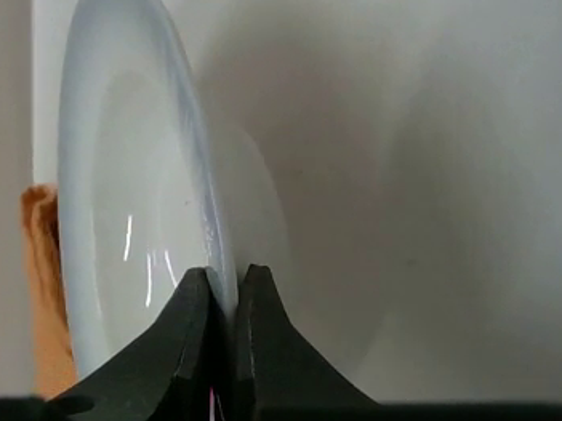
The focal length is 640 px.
distance camera to the plate at (125,245):
23.9 cm.
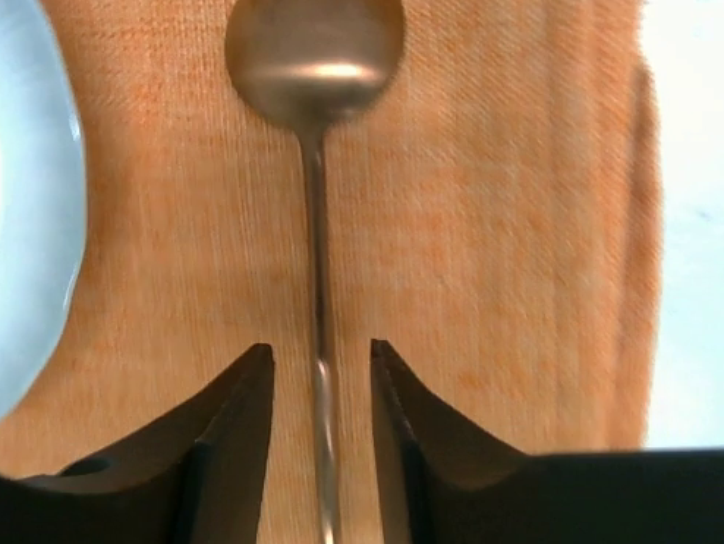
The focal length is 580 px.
distance camera to the spoon at (317,40):
15.1 cm.
